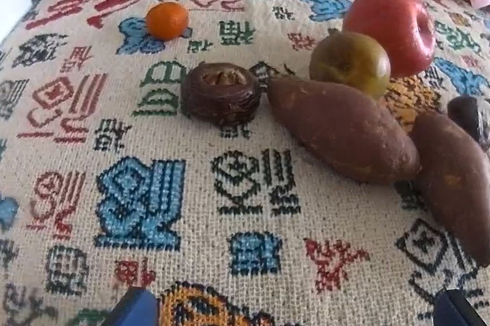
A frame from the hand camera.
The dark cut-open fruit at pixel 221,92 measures 1.7 inches across.
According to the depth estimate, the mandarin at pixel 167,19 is 8.3 inches from the camera.
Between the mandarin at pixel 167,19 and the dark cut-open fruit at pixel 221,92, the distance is 3.7 inches.
